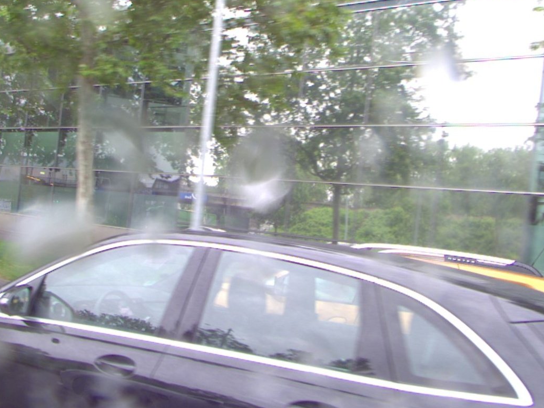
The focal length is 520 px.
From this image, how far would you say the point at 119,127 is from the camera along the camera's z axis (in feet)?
94.7

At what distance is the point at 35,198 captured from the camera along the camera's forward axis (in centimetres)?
3980

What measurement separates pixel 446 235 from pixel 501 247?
5.10 feet

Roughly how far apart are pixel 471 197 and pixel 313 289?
15938 mm

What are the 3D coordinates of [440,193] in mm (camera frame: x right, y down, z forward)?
(5298, -293, 17330)

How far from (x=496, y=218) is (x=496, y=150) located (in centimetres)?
198

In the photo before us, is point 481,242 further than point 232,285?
Yes

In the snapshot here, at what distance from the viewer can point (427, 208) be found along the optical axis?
687 inches

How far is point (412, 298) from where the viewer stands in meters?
1.93

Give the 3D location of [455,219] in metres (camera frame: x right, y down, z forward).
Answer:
(5.70, 0.52, 17.06)

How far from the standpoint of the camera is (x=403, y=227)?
1774cm

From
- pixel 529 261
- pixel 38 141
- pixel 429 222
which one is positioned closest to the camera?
pixel 529 261

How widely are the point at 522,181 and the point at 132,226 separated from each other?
594 inches

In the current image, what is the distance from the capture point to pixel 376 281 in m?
2.08

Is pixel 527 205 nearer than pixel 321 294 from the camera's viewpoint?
No

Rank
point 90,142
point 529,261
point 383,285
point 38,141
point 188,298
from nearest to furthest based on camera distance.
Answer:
point 383,285, point 188,298, point 90,142, point 529,261, point 38,141

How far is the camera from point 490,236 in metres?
16.6

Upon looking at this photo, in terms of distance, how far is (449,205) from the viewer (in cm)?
1720

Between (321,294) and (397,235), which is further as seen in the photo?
(397,235)

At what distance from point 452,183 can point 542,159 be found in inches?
96.5

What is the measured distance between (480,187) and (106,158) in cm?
3008

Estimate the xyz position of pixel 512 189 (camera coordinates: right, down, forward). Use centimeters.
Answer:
(710, -38, 1647)

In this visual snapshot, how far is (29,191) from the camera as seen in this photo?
39619mm
